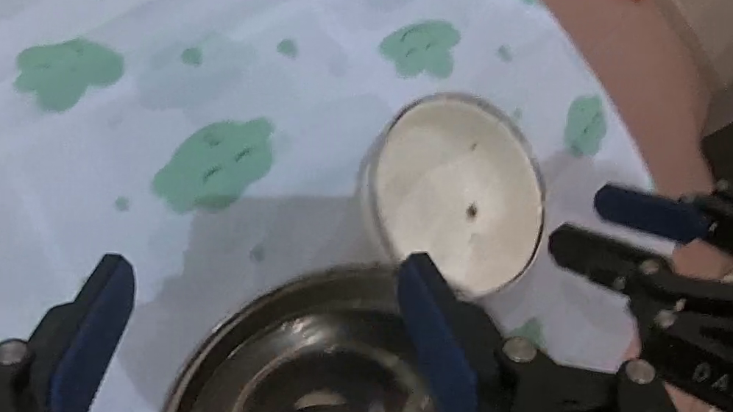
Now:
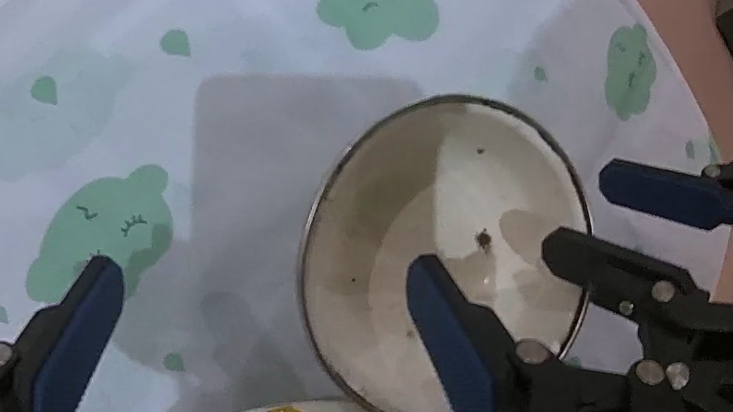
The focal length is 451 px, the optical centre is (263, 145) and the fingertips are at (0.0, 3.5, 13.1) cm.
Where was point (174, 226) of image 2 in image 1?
[273, 160]
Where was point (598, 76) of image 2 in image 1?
[559, 123]
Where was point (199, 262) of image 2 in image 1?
[287, 186]
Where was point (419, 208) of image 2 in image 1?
[431, 180]
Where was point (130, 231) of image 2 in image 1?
[240, 159]
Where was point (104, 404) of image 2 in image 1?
[194, 282]
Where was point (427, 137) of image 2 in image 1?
[441, 129]
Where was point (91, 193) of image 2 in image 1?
[216, 129]
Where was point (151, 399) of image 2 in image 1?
[234, 279]
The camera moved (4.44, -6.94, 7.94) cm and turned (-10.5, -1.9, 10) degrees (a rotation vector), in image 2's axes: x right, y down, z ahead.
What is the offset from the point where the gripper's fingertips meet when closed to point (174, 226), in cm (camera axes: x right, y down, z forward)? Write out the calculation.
Same point in image 1: (273, 160)
Lens distortion: small
With the camera's turn undone = (273, 160) rotated by (10.5, 1.9, -10) degrees = (283, 74)
Shift in y = 74 - 226 = -152 px
Pixels from centre = 74 - 145 = -71 px
Depth = (focal length * move down - pixels from centre * move ahead) / shift = (451 * (-6.94) - (-71) * 7.94) / (-152) = (-3129.94 - (-563.74)) / (-152) = -2566.2 / (-152) = 16.9 cm
Right of the camera = (x - centre x) * depth / focal length = (174 - 263) * 16.9 / 451 = -3.3 cm
Down from the camera = (y - centre y) * depth / focal length = (226 - 145) * 16.9 / 451 = 3.0 cm
Offset = (right, down, depth) - fingertips = (-3.3, 3.0, 16.9) - (0.0, 3.5, 13.1) = (-3.3, -0.5, 3.8) cm
If I closed now, would that point be between the fingertips? no
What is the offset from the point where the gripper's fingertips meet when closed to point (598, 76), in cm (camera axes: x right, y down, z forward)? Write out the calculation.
Same point in image 1: (559, 123)
Lens distortion: noticeable, but triangulation still works here
With the camera's turn undone = (559, 123) rotated by (10.5, 1.9, -10) degrees = (576, -19)
Shift in y = -19 - 76 = -95 px
Pixels from centre = -19 - 145 = -164 px
Depth = (focal length * move down - pixels from centre * move ahead) / shift = (451 * (-6.94) - (-164) * 7.94) / (-95) = (-3129.94 - (-1302.16)) / (-95) = -1827.78 / (-95) = 19.2 cm
Right of the camera ≈ 18.1 cm
Down from the camera ≈ -3.7 cm
Offset = (right, down, depth) - fingertips = (18.1, -3.7, 19.2) - (0.0, 3.5, 13.1) = (18.1, -7.2, 6.1) cm
If I closed now, would that point be between the fingertips? no
